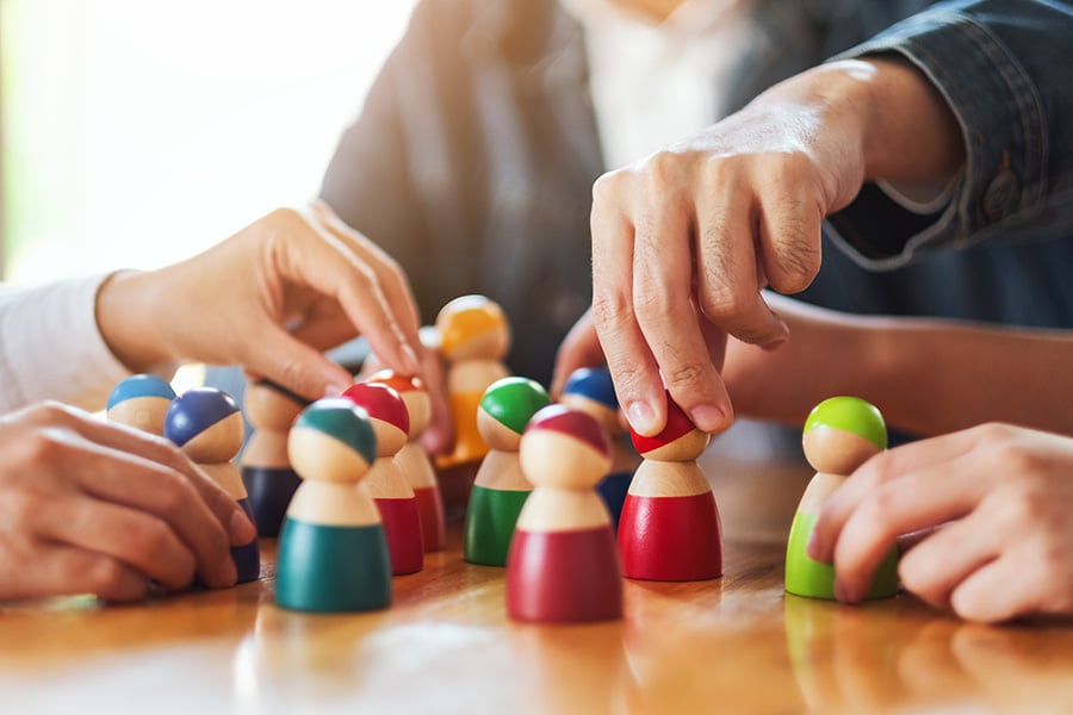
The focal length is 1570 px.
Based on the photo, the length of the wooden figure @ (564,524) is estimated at 70 mm.
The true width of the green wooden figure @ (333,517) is 31 mm.
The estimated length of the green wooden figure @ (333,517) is 70 mm.
